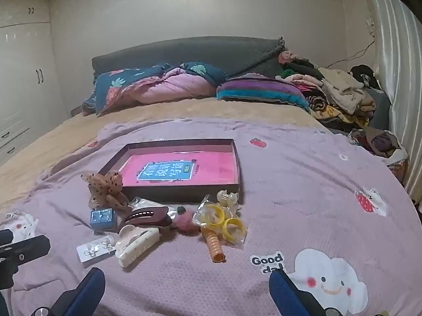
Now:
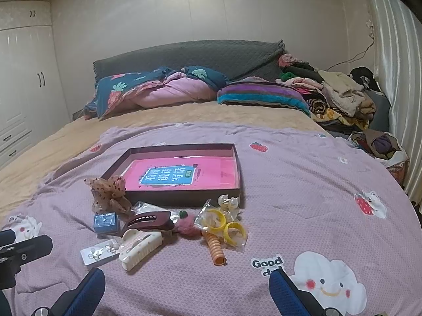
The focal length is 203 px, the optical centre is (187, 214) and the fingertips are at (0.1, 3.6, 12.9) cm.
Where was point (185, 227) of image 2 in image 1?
[183, 223]
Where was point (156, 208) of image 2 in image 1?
[153, 203]
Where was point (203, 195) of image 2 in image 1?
[202, 190]
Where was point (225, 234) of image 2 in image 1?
[224, 231]
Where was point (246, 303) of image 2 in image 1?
[246, 301]
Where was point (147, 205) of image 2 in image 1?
[145, 200]
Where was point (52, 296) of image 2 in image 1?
[48, 294]
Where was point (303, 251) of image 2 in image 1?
[303, 248]
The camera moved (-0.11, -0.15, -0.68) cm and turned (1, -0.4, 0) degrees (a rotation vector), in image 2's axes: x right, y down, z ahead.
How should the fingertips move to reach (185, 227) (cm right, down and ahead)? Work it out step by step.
Match in image 1: (183, 223)
Lens distortion: small
Without the rotation = (183, 223) rotated by (-1, 0.4, 0) degrees = (184, 227)
Shift in x = 184 - 185 = -1 px, too small to triangulate
Estimated depth ≈ 30.7 cm
Right of the camera = (x - centre x) * depth / focal length = (185 - 187) * 30.7 / 203 = -0.3 cm
Down from the camera = (y - centre y) * depth / focal length = (227 - 214) * 30.7 / 203 = 2.0 cm
Offset = (right, down, depth) - fingertips = (-0.3, 2.0, 30.7) - (0.1, 3.6, 12.9) = (-0.4, -1.6, 17.8) cm
Between the fingers? no
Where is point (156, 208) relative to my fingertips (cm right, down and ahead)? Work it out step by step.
Match in image 1: (153, 203)
Lens distortion: small
Without the rotation = (153, 203) rotated by (-1, 0.4, 0) degrees = (154, 207)
Shift in x = 154 - 156 = -2 px, too small to triangulate
Estimated depth ≈ 34.6 cm
Right of the camera = (x - centre x) * depth / focal length = (156 - 187) * 34.6 / 203 = -5.3 cm
Down from the camera = (y - centre y) * depth / focal length = (208 - 214) * 34.6 / 203 = -1.0 cm
Offset = (right, down, depth) - fingertips = (-5.3, -1.0, 34.6) - (0.1, 3.6, 12.9) = (-5.4, -4.6, 21.7) cm
Between the fingers? no
